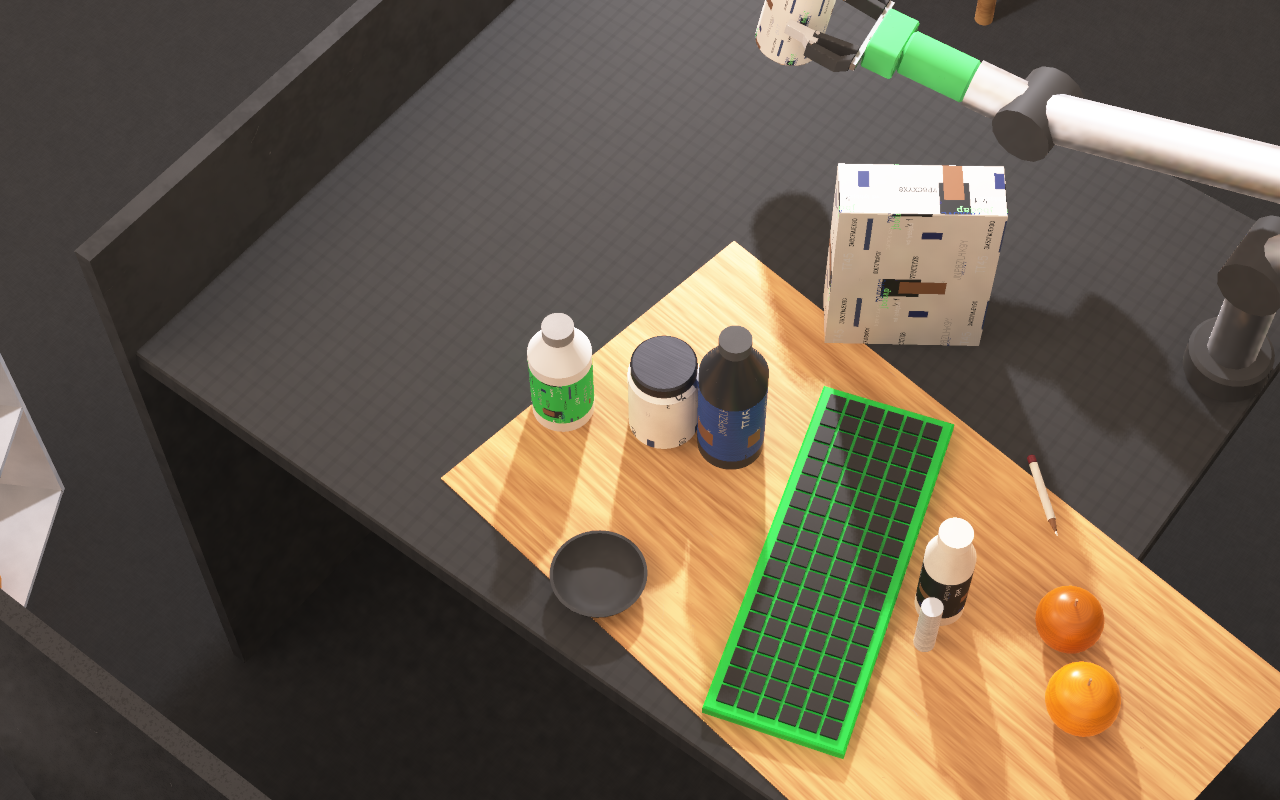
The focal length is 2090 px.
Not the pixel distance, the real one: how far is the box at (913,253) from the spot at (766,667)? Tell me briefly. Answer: They're about 40 cm apart.
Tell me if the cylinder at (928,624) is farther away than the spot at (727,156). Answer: No.
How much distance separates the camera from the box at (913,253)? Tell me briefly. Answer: Roughly 193 cm from the viewpoint.
